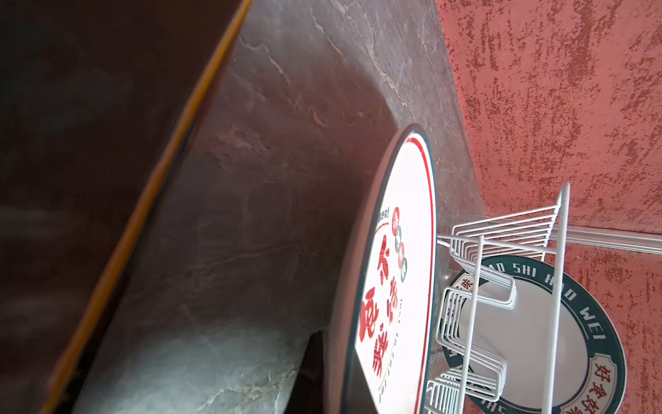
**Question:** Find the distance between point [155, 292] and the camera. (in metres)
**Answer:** 0.080 metres

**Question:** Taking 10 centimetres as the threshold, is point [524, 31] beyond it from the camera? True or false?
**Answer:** true

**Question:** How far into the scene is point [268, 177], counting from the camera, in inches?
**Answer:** 4.4 inches

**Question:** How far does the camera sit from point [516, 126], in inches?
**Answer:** 15.5 inches

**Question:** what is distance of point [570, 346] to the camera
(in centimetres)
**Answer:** 26.5 centimetres

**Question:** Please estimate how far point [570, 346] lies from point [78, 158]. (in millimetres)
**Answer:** 406 millimetres

